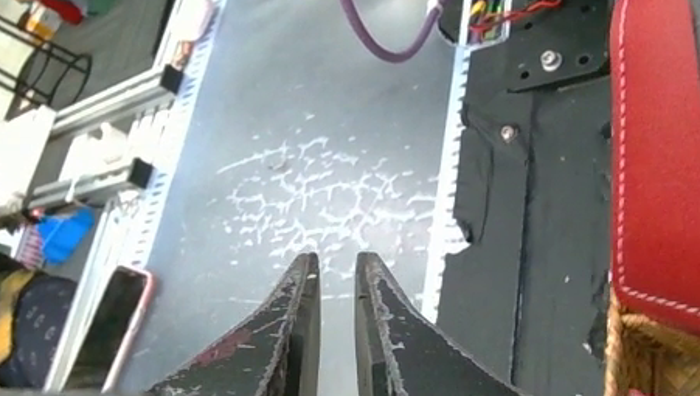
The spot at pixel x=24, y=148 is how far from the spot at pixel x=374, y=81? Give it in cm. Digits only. 57.9
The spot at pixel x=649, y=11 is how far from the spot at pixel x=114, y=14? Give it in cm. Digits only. 362.4
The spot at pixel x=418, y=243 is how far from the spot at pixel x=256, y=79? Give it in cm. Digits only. 29.8
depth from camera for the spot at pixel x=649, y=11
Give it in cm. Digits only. 13.4
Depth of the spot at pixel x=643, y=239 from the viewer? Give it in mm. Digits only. 136
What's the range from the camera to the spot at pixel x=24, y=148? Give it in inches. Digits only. 35.4
